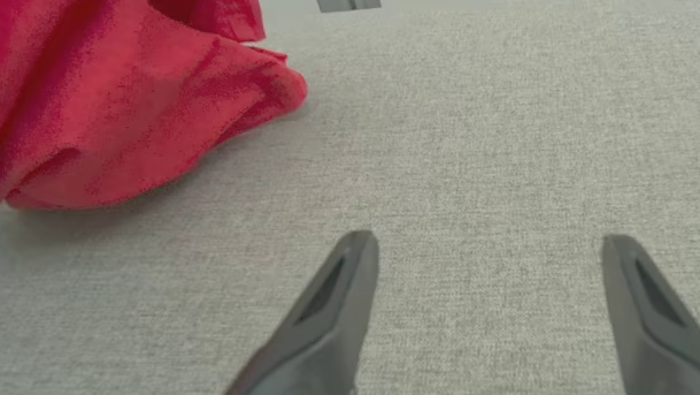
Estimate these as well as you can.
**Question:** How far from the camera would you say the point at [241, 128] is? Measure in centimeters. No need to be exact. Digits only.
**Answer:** 27

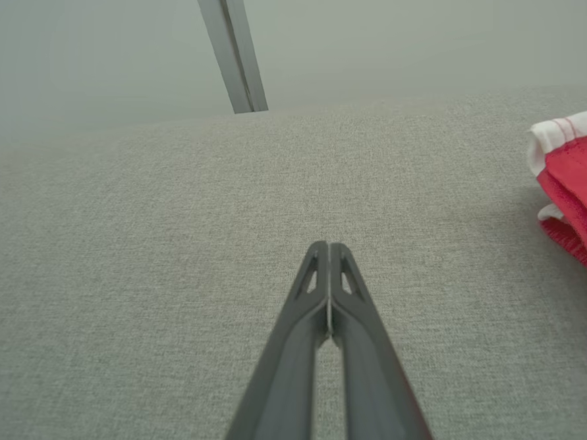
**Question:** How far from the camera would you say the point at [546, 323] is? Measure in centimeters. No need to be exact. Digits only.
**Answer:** 14

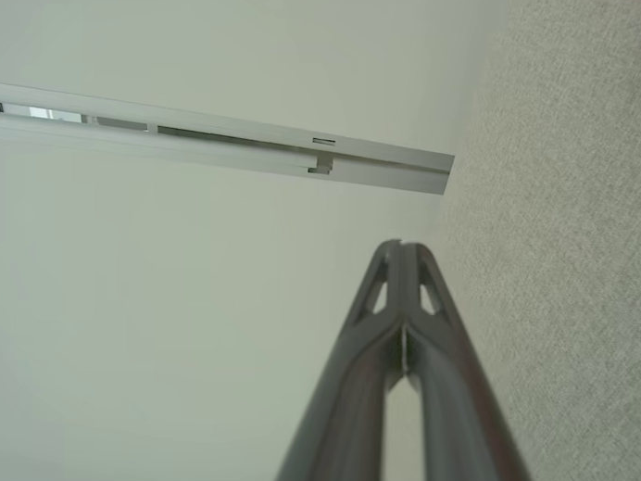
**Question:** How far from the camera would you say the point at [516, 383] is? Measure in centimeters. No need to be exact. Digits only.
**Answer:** 25

